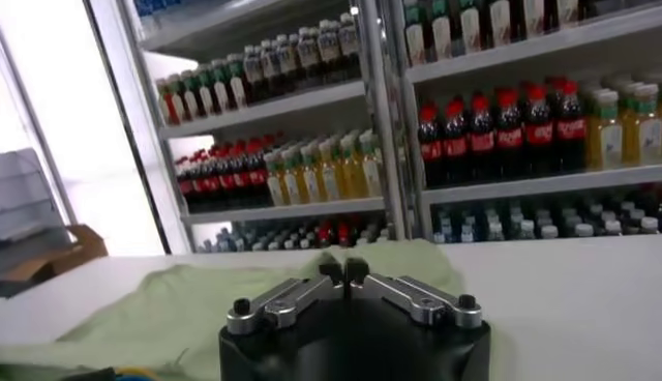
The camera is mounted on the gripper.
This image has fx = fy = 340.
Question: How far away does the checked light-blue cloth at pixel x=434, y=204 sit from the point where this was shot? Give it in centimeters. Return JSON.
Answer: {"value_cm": null}

Question: Can you measure the surface at x=387, y=164 to the cloth at pixel x=185, y=310? Give it in centimeters. Return JSON.
Answer: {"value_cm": 63.3}

